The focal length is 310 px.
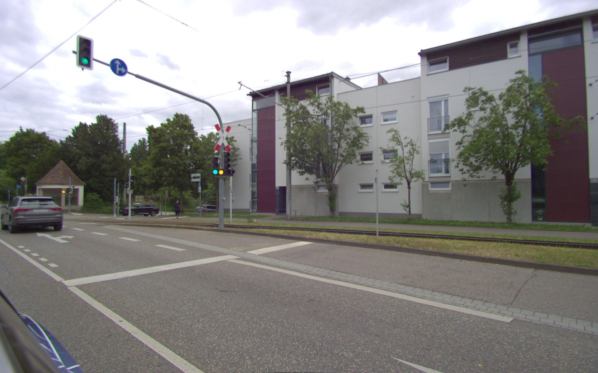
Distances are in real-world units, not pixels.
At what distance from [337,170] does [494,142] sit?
11.2m

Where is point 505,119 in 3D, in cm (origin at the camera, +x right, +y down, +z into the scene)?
(983, -300, 1450)

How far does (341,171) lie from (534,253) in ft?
57.0

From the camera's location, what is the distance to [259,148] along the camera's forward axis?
28.2m

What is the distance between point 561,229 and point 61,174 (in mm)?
47149

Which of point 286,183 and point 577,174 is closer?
point 577,174

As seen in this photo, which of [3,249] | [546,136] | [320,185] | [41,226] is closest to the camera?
[3,249]

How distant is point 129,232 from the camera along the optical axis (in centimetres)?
1446

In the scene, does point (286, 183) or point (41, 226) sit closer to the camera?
point (41, 226)

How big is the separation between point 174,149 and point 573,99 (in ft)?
98.2

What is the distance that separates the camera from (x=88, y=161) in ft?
126

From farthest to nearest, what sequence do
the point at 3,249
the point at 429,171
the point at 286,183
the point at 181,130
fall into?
the point at 181,130 > the point at 286,183 > the point at 429,171 > the point at 3,249

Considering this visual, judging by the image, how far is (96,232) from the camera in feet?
47.8

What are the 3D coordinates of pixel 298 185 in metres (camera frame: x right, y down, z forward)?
(0.36, 0.03, 25.69)

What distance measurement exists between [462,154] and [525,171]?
332 centimetres

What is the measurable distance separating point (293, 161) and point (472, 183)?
11.4 metres

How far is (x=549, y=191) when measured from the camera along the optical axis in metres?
20.6

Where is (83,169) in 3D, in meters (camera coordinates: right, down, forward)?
(-25.94, -1.87, 38.19)

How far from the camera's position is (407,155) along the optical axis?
21514 millimetres

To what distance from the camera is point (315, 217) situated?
79.4 ft

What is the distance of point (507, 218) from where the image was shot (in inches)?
701

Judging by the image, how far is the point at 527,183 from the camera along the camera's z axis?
1738 cm
